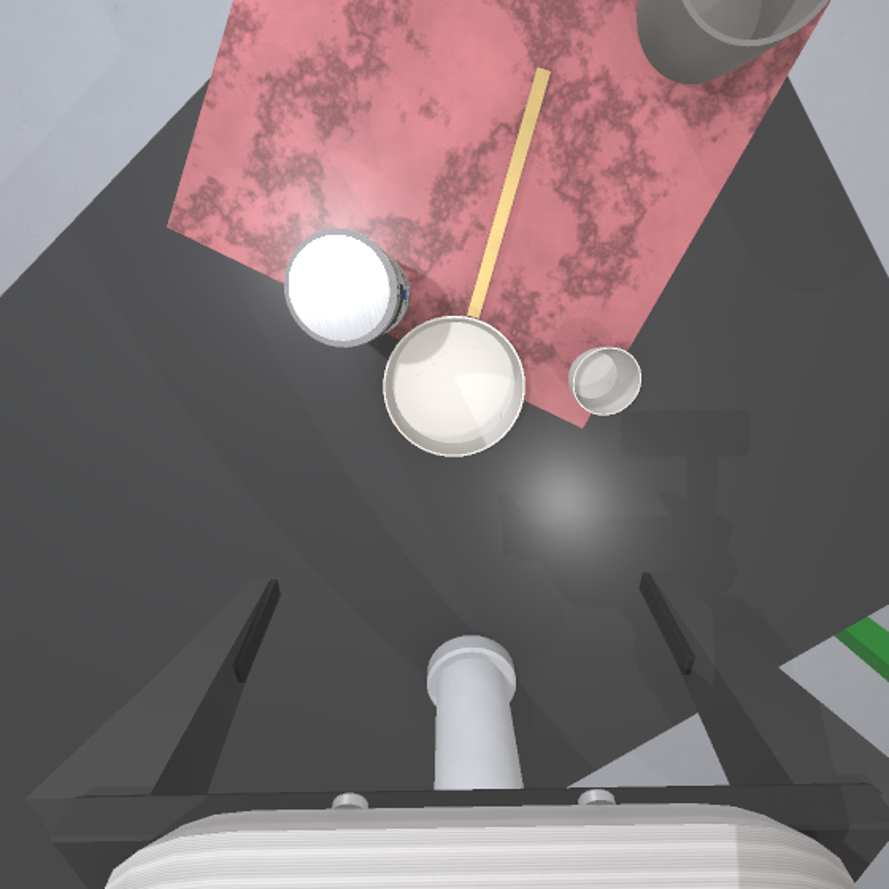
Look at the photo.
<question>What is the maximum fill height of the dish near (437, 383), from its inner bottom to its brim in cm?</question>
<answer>2.2</answer>
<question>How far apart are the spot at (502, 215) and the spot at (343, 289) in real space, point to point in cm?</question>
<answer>16.7</answer>
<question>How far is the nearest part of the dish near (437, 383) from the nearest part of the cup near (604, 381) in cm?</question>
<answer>3.6</answer>
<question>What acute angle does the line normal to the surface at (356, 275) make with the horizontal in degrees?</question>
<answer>90</answer>
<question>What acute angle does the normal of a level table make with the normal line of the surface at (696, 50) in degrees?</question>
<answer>85</answer>
